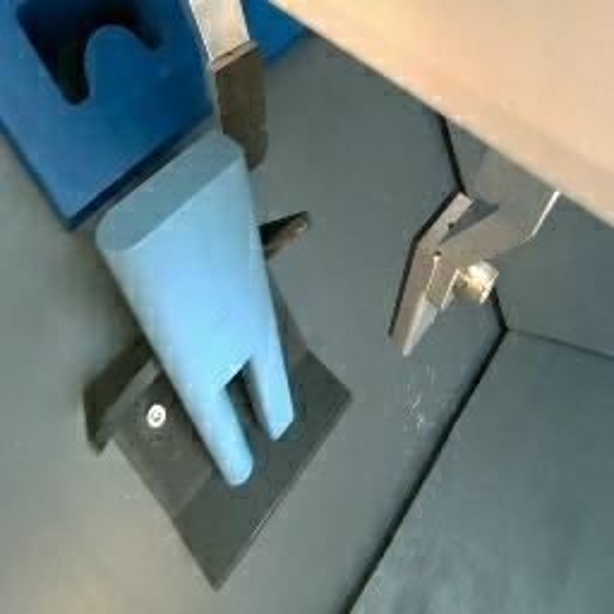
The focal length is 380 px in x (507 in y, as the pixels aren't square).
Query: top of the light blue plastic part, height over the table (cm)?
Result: Its top is 11.0 cm up.
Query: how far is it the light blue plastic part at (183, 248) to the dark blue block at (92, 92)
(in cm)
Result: approx 7.9 cm
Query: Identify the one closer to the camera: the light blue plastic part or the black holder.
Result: The light blue plastic part.
